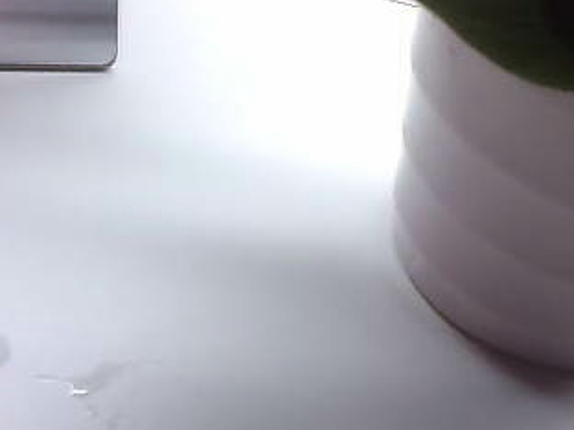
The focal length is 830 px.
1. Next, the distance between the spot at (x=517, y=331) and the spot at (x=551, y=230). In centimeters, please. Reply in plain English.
The 3D distance between the spot at (x=517, y=331) and the spot at (x=551, y=230) comes to 5.3 cm.
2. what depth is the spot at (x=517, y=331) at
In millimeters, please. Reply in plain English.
From the lens, the spot at (x=517, y=331) is about 275 mm away.
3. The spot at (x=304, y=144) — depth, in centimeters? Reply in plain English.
The distance between the lens and the spot at (x=304, y=144) is 35.9 cm.
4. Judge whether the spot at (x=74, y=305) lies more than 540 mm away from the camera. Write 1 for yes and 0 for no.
0
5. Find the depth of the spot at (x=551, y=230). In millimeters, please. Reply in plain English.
From the viewpoint of this photo, the spot at (x=551, y=230) is 235 mm away.
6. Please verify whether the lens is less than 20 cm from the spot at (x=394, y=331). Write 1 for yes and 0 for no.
0
